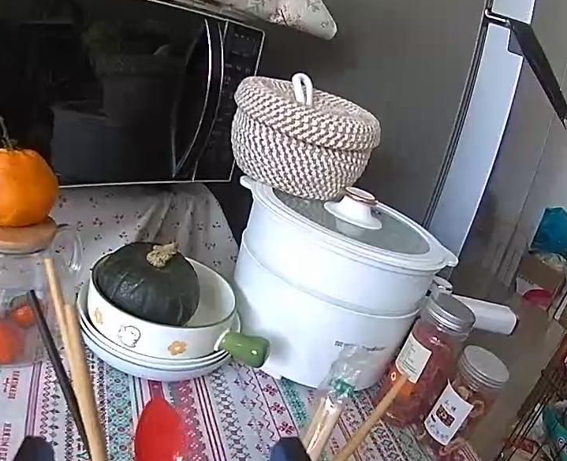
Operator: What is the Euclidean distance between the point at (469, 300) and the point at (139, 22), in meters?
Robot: 0.554 m
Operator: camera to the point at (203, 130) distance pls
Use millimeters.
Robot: 660 mm
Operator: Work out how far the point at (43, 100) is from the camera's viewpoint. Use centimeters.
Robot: 47.0 cm
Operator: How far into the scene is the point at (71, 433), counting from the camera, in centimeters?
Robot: 34.3 cm
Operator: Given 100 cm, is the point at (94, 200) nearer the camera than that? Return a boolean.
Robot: true
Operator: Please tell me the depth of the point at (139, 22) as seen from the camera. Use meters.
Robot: 0.520 m
